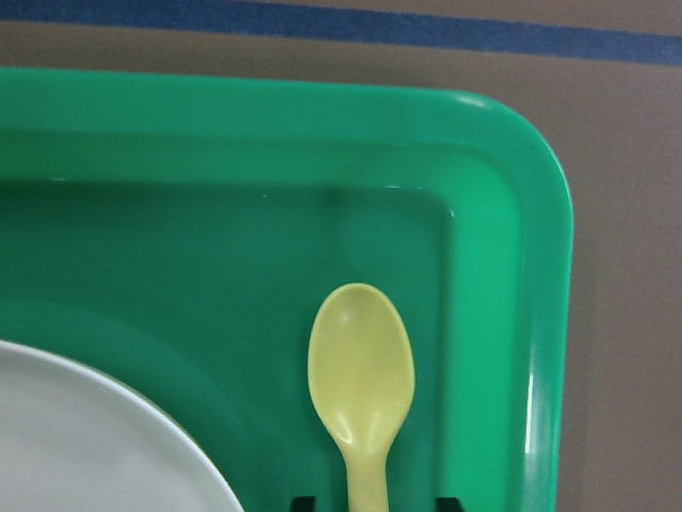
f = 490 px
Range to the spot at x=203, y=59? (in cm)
15.6 cm.

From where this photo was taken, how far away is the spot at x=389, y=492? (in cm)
17.8 cm.

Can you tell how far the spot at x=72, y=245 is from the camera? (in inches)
6.2 in.

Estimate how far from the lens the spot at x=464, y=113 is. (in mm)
155 mm.

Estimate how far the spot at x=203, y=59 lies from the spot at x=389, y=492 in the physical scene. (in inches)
6.3 in.

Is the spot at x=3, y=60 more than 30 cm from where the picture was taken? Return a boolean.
False

